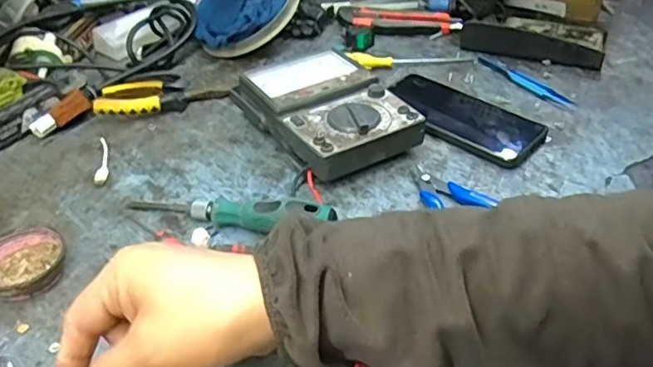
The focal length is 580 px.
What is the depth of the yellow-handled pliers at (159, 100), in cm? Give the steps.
Edge pixels: (92, 101), (229, 90)
Actual size parallel to the image plane ≈ 14.5 cm
Size in pixels = sqrt((229 - 92)^2 + (101 - 90)^2) = 137 px
Depth = focal length * actual size / size in pixels = 580 * 14.5 / 137 = 61.4 cm
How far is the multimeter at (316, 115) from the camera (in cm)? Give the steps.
Edge pixels: (230, 92), (423, 139)
Actual size parallel to the image plane ≈ 19.1 cm
Size in pixels = sqrt((423 - 230)^2 + (139 - 92)^2) = 199 px
Depth = focal length * actual size / size in pixels = 580 * 19.1 / 199 = 55.7 cm
